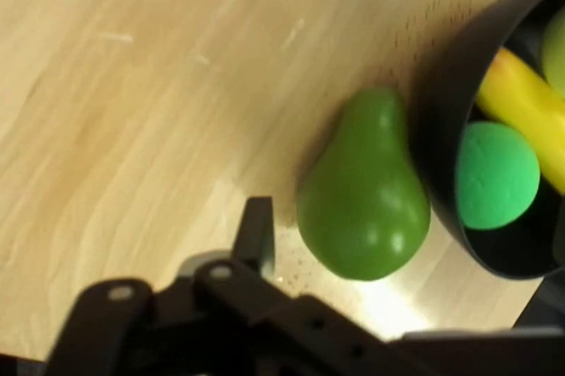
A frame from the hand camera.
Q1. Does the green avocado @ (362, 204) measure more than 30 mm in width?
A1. yep

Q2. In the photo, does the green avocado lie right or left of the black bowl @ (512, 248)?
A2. left

